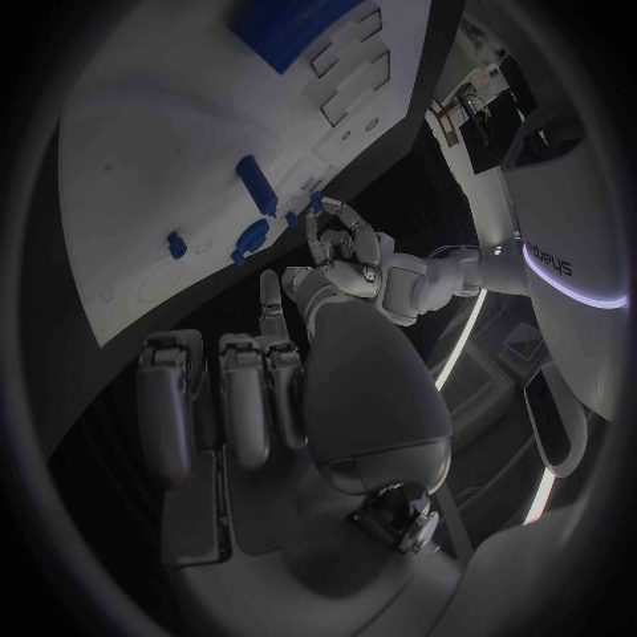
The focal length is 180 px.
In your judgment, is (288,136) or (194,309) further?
(194,309)

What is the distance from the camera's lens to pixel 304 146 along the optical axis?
16.6 centimetres

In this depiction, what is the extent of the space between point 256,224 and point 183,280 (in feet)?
0.415

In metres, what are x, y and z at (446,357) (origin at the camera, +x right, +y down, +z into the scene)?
(1.809, 0.441, 2.011)

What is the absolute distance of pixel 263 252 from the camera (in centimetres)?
44.5

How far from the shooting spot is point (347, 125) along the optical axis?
16.4 cm

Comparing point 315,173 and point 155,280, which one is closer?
point 155,280

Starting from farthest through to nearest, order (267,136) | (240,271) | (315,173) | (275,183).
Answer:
(240,271) > (315,173) > (275,183) > (267,136)

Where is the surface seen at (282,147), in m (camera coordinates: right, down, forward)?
(-0.028, -0.119, 0.127)

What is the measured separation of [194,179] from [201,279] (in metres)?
0.198

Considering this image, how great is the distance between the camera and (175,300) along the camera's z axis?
0.238 m

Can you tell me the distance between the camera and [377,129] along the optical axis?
0.710 feet

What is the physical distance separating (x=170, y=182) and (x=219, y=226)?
0.102 meters

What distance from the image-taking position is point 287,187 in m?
0.225

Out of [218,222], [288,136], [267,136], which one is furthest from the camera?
[218,222]

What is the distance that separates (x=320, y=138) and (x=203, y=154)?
148mm

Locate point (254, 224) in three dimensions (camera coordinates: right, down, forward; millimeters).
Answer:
(-91, -113, 249)

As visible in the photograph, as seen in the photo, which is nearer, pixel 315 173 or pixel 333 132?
pixel 333 132

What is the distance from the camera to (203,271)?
0.240 metres

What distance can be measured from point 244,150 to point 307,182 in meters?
0.169

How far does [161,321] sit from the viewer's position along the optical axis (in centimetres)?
24.1

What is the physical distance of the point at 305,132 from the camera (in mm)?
144

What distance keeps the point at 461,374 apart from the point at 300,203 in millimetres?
2697
